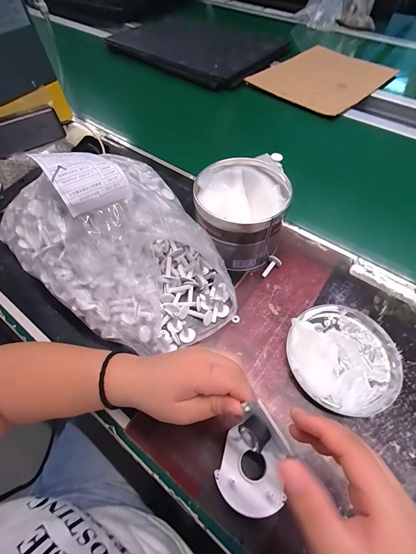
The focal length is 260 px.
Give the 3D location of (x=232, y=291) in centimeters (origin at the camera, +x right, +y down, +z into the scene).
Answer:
(3.2, 1.9, 34.6)

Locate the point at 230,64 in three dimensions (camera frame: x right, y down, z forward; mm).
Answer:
(62, -602, 748)

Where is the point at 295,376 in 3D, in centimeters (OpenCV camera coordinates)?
(10.1, 11.6, 30.8)

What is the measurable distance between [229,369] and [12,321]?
320 millimetres

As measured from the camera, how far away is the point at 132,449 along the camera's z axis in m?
0.280

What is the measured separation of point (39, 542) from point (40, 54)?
0.725 metres

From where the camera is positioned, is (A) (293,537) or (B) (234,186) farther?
(B) (234,186)

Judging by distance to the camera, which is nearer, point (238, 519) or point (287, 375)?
point (238, 519)

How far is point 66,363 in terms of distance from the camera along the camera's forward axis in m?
0.286

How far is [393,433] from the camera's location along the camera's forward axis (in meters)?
0.284

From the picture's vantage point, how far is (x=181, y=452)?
11.09 inches

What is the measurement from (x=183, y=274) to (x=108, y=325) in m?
0.119

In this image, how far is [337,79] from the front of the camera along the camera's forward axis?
74.5cm

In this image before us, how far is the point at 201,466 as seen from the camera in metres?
0.272

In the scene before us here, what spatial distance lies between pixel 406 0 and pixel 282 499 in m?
1.935

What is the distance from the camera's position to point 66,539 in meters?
0.223

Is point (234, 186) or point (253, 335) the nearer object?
point (253, 335)

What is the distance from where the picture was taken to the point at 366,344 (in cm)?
33.4

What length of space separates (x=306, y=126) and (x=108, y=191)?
606mm

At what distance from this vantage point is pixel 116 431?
0.288 meters

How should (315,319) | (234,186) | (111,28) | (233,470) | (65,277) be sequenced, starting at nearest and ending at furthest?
(233,470), (65,277), (315,319), (234,186), (111,28)

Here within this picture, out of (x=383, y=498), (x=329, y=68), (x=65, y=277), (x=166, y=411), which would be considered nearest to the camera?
(x=383, y=498)

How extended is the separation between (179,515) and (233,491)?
1.073ft
